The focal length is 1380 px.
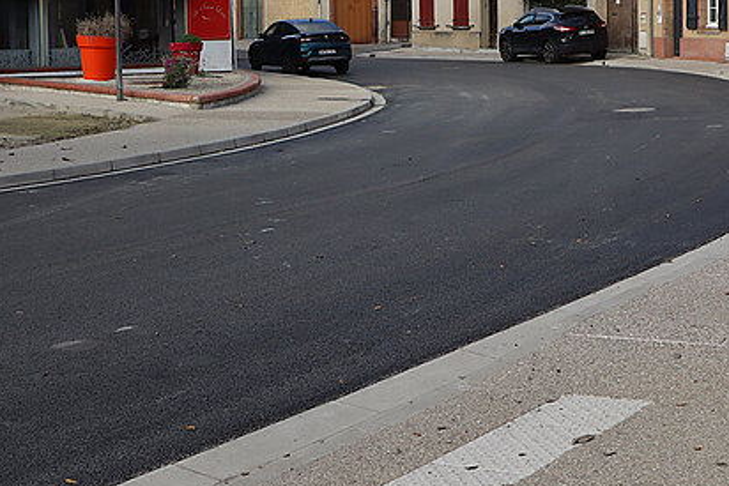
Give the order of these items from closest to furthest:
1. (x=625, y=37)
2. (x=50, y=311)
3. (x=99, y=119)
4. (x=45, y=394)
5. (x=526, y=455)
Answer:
(x=526, y=455) < (x=45, y=394) < (x=50, y=311) < (x=99, y=119) < (x=625, y=37)

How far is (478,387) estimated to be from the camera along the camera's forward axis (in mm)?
5841

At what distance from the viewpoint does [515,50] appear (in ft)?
123

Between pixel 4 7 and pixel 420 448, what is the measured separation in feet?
86.3

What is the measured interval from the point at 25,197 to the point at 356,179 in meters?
3.07

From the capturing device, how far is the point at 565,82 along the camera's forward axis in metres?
28.0

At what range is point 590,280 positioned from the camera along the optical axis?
8.22 metres

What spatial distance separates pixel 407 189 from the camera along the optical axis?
12.4m

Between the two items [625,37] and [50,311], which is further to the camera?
[625,37]

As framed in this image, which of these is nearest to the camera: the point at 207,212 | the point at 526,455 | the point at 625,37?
the point at 526,455

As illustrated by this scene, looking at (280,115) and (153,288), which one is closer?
(153,288)

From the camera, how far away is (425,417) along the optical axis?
17.9 ft

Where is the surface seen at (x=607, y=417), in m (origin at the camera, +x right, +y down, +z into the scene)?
(0.93, 0.67, 5.35)

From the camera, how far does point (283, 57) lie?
34.1 metres

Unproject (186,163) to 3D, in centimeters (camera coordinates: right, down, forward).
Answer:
(-195, -88, 1524)

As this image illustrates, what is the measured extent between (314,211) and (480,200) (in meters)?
1.43

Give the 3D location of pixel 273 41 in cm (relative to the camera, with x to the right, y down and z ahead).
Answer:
(-229, -508, 3460)

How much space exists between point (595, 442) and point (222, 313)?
293 cm

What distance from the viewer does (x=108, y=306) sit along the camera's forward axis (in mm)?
7735

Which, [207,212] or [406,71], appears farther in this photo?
[406,71]

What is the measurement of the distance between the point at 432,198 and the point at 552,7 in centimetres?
2753

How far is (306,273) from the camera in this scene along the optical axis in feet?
28.1

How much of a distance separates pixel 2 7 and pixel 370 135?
1419 cm
